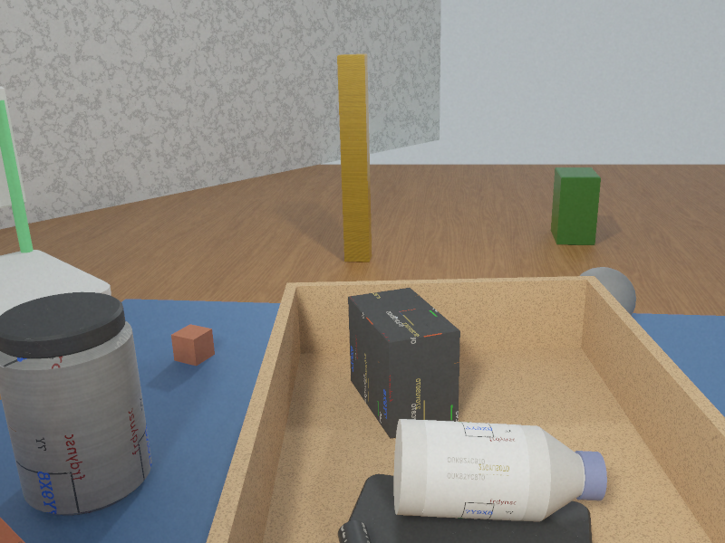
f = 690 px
the depth at the box seen at (403,357)?
about 52.4 centimeters
How much distance separates the camera from the block seen at (193,345)?
about 67.1 centimeters
How far apart are the jar seen at (73,402) and the bottle seen at (489,471) in real space, point to point?
about 26.3 centimeters
the depth at the bottle seen at (489,471)?
about 40.9 centimeters
What is the depth value of the jar seen at (73,402)?
about 44.1 centimeters
Is pixel (409,371) less than 25 centimeters from the camera? Return a boolean.
false
